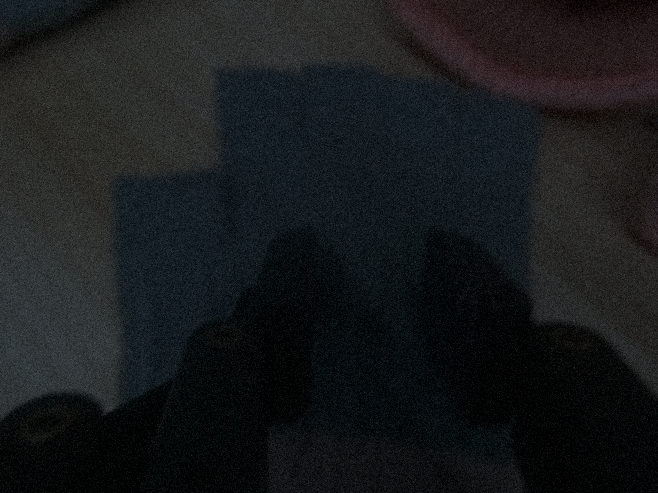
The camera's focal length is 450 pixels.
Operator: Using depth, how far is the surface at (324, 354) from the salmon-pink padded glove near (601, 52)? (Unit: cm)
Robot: 10.8 cm
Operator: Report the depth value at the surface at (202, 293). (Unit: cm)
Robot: 9.7 cm
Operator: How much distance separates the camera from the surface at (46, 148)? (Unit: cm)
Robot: 12.9 cm
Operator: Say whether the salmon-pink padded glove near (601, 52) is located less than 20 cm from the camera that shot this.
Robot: Yes
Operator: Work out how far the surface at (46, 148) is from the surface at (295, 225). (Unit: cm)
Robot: 8.2 cm
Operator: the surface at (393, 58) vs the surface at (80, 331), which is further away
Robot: The surface at (393, 58)
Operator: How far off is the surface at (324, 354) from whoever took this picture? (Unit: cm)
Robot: 9.5 cm
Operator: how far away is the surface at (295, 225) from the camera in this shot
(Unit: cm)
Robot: 10.3 cm
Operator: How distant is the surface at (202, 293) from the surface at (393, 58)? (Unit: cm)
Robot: 10.0 cm
